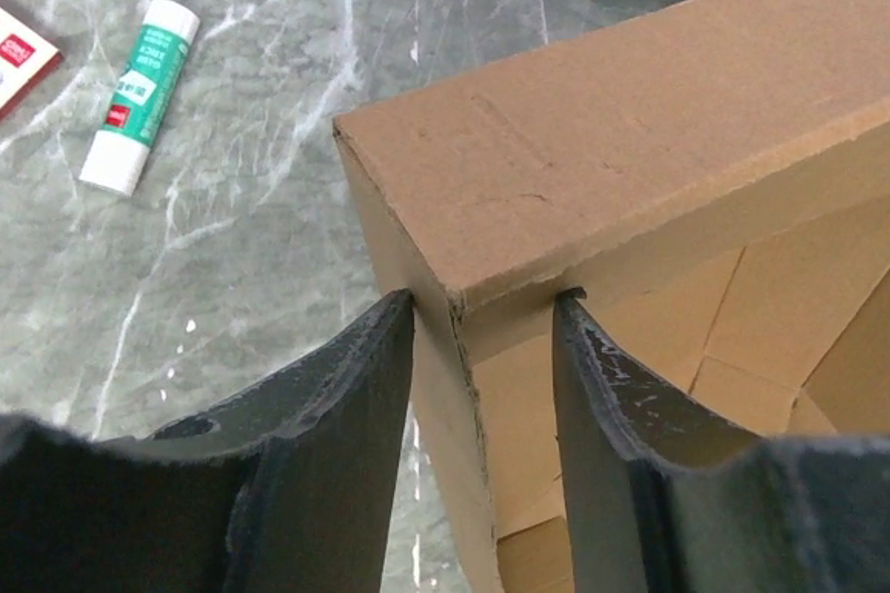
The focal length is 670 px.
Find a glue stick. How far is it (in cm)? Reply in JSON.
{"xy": [123, 139], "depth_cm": 26.0}
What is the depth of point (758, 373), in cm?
31.0
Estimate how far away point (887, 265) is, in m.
0.255
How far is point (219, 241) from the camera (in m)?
0.290
